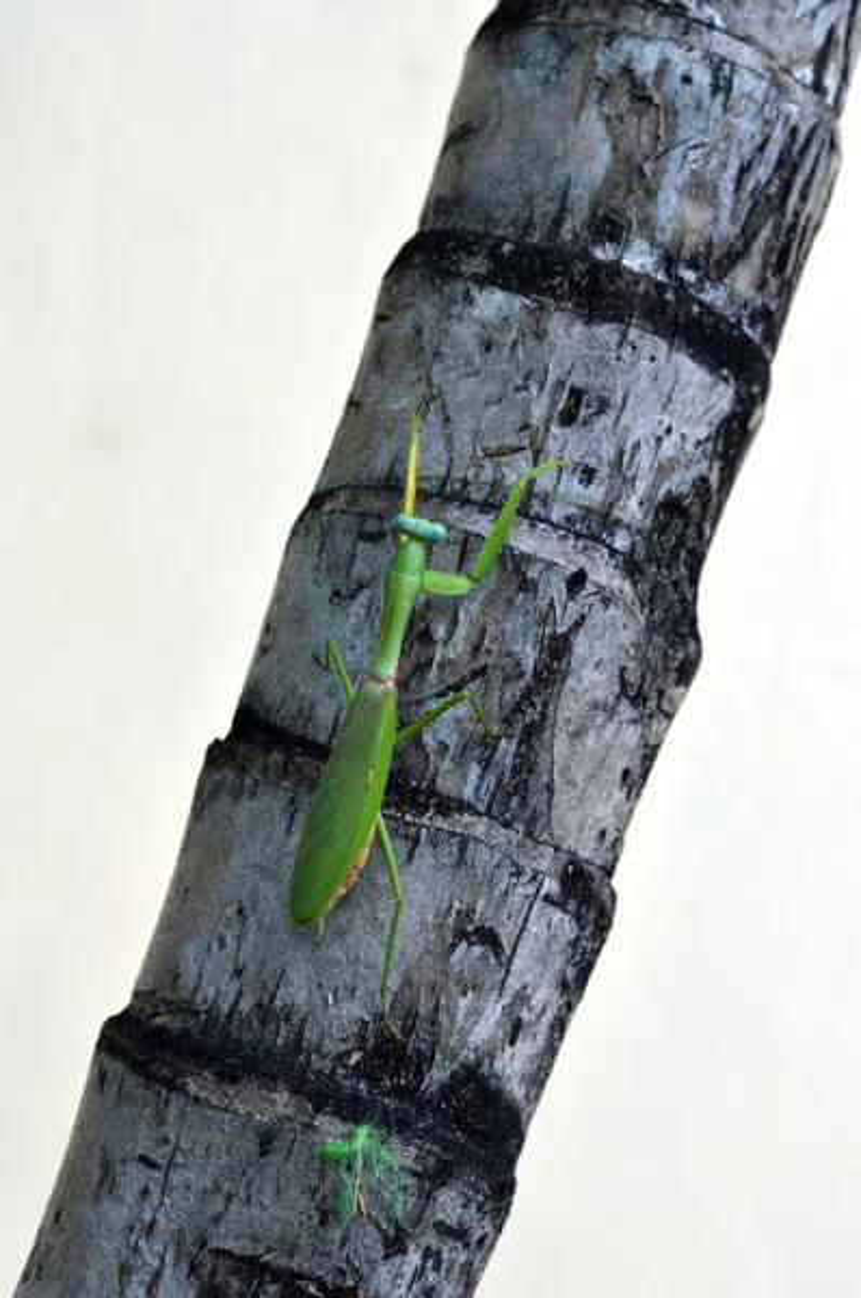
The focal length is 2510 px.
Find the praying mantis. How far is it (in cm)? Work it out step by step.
Pixel: (377, 719)
Edges: (321, 931), (416, 412)
Span in pixels = sqrt((416 - 321)^2 + (931 - 412)^2) = 528 px
Actual span ≈ 7.8 cm
Distance from the camera = focal length * actual span / span in pixels = 2510 * 7.8 / 528 = 37.1 cm
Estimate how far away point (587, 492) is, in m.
0.38
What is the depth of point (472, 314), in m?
0.39
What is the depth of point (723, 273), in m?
0.39
